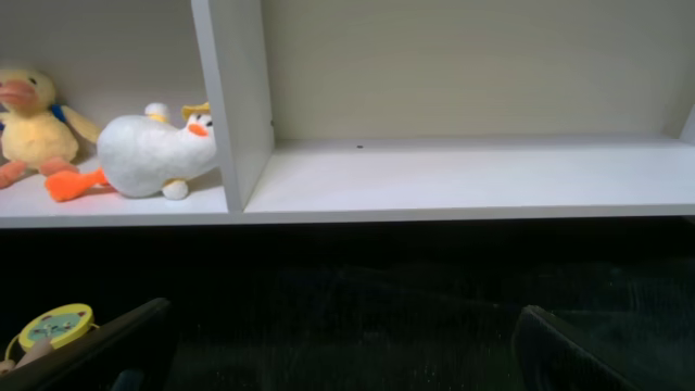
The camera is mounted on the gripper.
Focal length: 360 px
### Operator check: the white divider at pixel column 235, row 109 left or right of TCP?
Left.

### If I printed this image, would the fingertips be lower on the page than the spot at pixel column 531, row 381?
No.

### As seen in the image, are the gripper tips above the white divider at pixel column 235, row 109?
No.

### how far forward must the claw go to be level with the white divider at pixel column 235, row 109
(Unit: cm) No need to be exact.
About 23 cm.

